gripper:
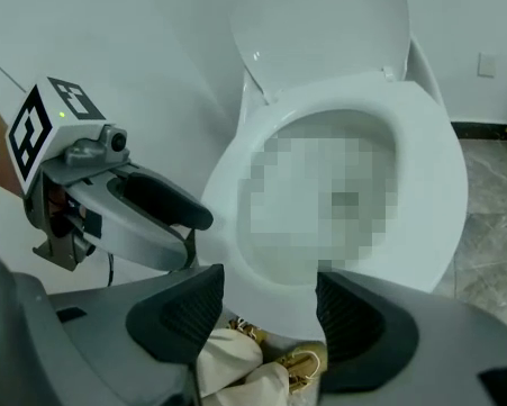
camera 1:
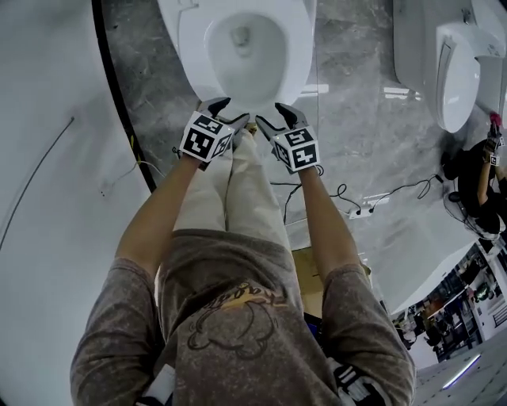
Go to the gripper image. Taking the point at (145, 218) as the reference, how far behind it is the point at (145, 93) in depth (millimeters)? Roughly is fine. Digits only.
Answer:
512
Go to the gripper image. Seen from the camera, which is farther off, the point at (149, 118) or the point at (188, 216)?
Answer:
point at (149, 118)
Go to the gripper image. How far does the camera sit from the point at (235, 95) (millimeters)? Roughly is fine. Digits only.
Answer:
846
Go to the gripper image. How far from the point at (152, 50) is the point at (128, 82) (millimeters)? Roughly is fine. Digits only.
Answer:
198
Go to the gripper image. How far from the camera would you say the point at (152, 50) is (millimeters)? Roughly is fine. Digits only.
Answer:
556
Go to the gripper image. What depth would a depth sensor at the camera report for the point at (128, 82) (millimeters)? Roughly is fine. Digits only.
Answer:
548
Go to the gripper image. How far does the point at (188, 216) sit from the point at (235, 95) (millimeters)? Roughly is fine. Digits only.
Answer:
911
